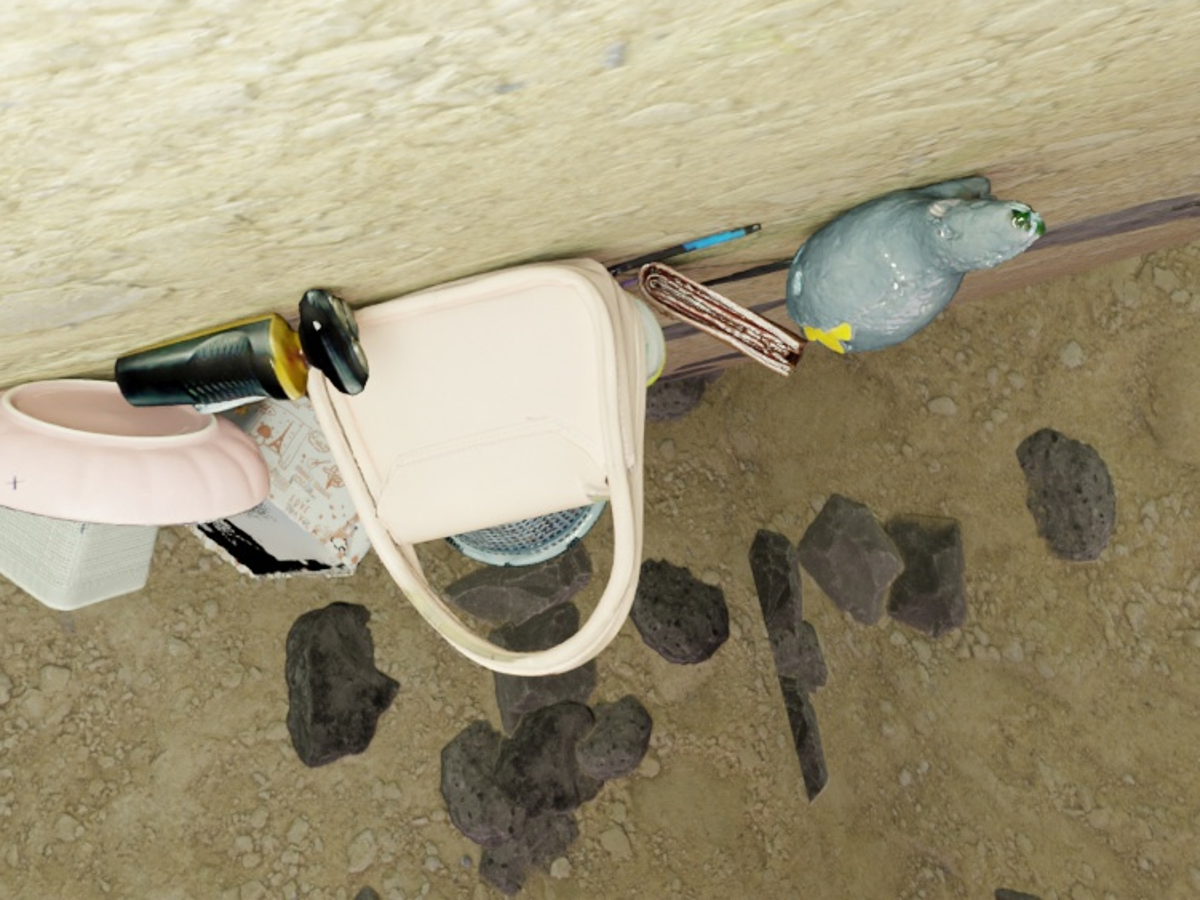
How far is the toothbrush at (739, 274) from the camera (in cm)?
114.2
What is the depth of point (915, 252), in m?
0.914
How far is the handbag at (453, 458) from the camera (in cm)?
85.4
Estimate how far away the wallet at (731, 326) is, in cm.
101.0
